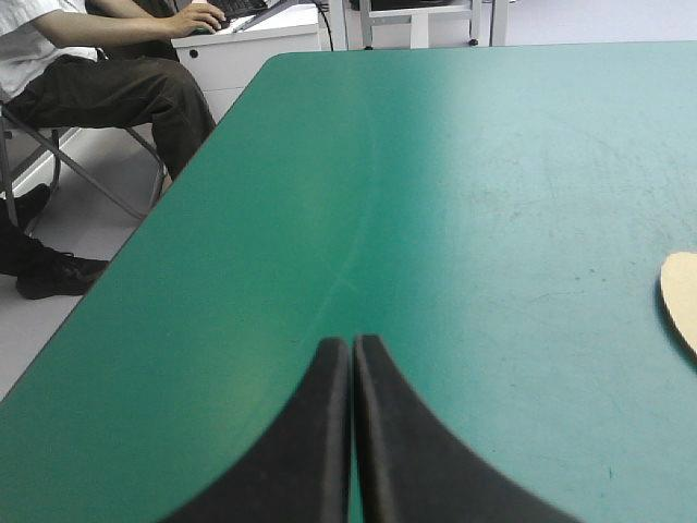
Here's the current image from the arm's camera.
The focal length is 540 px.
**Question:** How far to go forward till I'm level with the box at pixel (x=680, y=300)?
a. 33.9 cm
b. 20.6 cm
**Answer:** b.

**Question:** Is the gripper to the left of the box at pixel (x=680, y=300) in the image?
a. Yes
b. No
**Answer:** a.

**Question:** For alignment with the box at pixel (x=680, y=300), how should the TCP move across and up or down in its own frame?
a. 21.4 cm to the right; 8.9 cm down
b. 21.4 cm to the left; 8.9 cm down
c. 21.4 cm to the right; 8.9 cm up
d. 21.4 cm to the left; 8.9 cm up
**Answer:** a.

